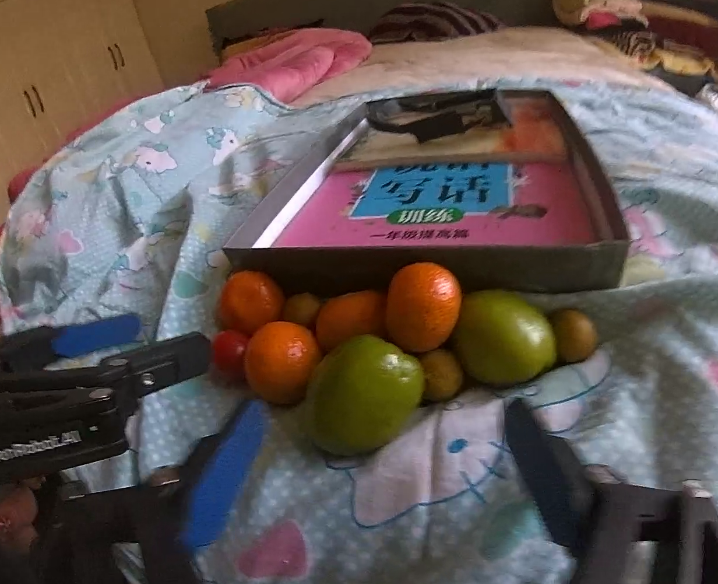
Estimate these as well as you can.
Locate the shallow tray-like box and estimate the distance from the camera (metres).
(510, 266), 0.15 m
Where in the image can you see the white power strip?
Not found.
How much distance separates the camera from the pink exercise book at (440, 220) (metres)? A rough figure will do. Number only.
0.22
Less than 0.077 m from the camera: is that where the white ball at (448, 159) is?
No white ball in view.
